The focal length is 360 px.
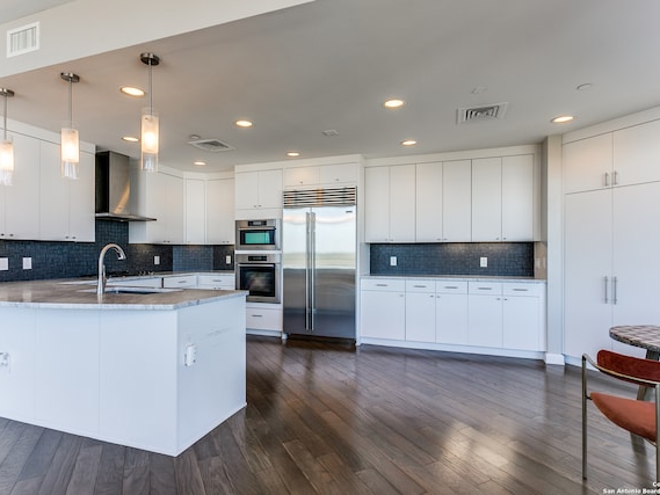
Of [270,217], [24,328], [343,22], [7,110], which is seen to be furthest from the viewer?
[270,217]

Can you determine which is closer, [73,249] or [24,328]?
[24,328]

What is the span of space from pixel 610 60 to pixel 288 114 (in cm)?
243

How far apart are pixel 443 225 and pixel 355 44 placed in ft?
9.79

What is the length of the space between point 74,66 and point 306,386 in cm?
296

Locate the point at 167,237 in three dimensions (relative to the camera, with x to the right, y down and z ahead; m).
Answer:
(-2.42, -0.16, 5.37)

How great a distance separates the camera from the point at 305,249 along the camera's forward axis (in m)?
4.88

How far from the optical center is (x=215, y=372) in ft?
8.17

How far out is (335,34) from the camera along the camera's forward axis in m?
2.06

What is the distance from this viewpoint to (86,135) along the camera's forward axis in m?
3.87

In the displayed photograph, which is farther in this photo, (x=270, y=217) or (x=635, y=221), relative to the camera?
(x=270, y=217)

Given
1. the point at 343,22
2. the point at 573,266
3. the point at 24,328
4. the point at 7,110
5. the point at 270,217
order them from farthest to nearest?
the point at 270,217
the point at 573,266
the point at 7,110
the point at 24,328
the point at 343,22

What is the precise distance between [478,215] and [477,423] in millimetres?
2741

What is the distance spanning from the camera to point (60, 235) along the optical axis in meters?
3.94

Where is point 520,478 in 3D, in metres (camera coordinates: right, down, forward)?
(1.01, 1.22, 1.90)

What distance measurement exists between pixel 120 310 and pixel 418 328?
11.0ft

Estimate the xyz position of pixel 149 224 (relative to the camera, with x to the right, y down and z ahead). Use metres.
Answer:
(-2.58, -0.33, 5.13)

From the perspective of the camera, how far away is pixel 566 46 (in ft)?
7.28

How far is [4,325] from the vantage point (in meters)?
2.59

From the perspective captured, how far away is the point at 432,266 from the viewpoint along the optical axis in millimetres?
5002

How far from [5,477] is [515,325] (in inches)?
174

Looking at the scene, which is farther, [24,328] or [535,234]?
[535,234]

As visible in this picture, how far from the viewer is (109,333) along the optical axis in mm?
2282
